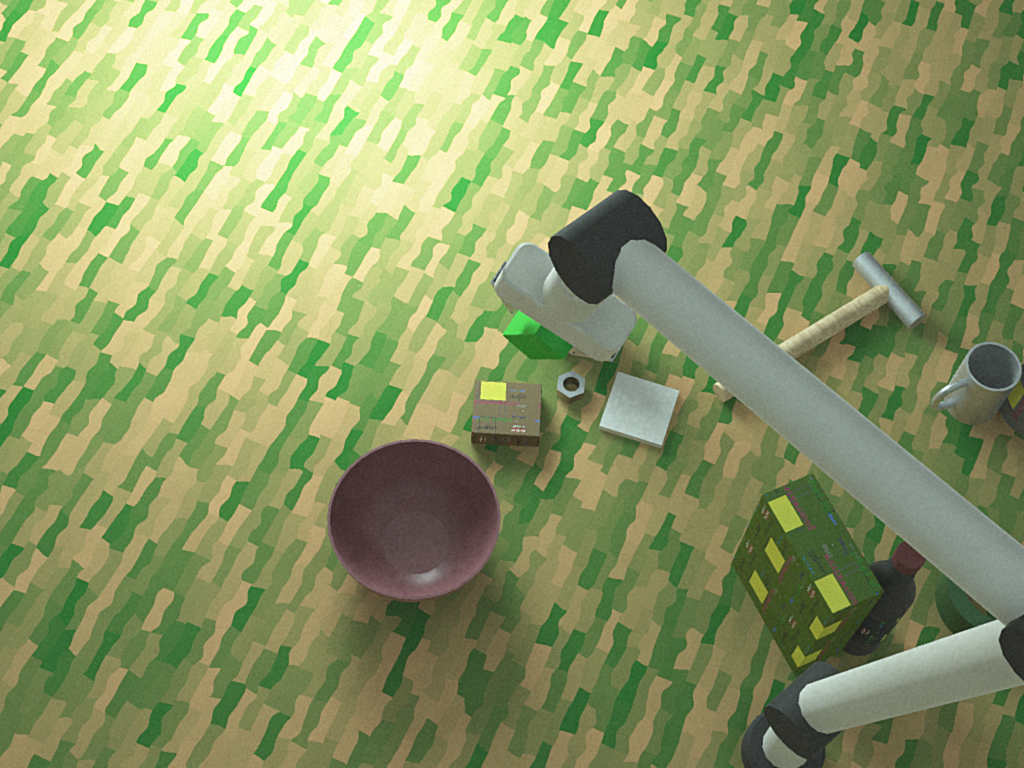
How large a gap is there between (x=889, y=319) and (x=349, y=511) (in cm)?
71.8

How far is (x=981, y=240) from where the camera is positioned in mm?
1981

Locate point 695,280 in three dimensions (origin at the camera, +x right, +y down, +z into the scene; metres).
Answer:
(0.143, -0.081, 1.196)

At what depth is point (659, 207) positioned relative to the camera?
6.516ft

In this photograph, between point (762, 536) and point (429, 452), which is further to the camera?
point (429, 452)

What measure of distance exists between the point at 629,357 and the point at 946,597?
46.7cm

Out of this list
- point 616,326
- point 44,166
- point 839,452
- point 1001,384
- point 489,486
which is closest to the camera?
point 839,452

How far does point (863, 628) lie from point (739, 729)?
0.571 feet

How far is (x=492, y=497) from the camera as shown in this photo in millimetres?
1709

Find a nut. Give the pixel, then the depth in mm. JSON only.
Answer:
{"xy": [568, 394], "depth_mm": 1834}

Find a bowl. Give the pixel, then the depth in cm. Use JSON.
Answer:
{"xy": [413, 520], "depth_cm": 176.4}

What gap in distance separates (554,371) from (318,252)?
0.339 meters

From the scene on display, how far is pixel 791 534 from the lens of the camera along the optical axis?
156.5cm

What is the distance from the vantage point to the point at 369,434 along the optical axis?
5.964 feet

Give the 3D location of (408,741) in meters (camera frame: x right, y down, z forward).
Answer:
(-0.111, 0.384, 1.649)

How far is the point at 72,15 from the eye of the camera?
2097 millimetres

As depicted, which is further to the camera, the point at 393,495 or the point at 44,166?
the point at 44,166

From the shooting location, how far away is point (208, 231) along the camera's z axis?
6.373 feet

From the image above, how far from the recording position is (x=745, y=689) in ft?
5.544
